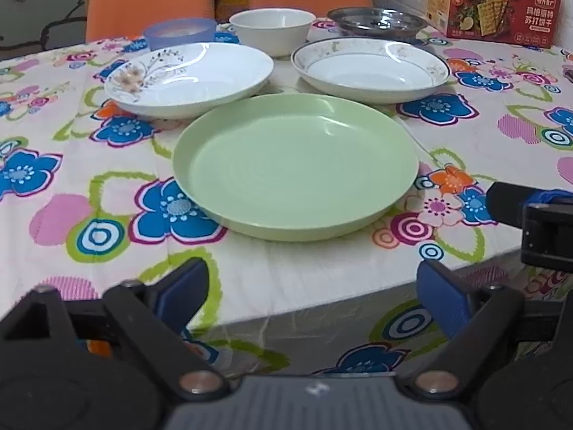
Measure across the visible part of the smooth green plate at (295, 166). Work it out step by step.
Physical span ≈ 17.5 cm
Edge pixels: (173, 167), (418, 167)
Span in pixels = 418 - 173 = 245 px
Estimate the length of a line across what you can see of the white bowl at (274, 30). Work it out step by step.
Physical span ≈ 9.4 cm
Edge pixels: (234, 32), (307, 32)
Span in pixels = 307 - 234 = 73 px
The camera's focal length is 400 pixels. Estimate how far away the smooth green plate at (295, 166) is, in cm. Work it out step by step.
Distance from the camera = focal length × physical span / span in pixels = 400 × 17.5 / 245 = 28.6 cm
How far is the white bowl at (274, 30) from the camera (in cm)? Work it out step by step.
Distance from the camera = focal length × physical span / span in pixels = 400 × 9.4 / 73 = 51.5 cm
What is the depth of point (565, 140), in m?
0.36
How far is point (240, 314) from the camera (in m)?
0.20
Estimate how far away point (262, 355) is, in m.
0.21
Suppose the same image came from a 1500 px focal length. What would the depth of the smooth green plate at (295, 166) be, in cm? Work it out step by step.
Distance from the camera = focal length × physical span / span in pixels = 1500 × 17.5 / 245 = 107.1 cm
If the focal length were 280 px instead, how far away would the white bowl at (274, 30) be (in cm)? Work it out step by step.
Distance from the camera = focal length × physical span / span in pixels = 280 × 9.4 / 73 = 36.1 cm
